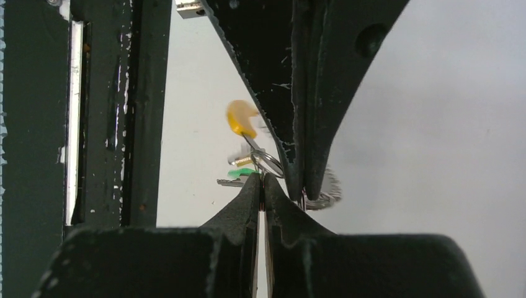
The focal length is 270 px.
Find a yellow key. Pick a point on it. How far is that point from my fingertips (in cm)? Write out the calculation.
Where the fingertips would meet: at (262, 180), depth ≈ 14.9 cm
Yellow key: at (242, 110), depth ≈ 34.5 cm
Ahead = object depth − fingertip depth = 34.5 − 14.9 = 19.6 cm
Right of the fingertips ≈ -2.8 cm
Down from the fingertips ≈ -6.7 cm
Distance = √(ahead² + right² + down²) = √(19.6² + (-2.8)² + (-6.7)²) = 20.9 cm
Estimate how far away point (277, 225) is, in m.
0.079
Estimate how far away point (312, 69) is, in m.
0.072
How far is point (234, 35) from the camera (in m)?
0.063
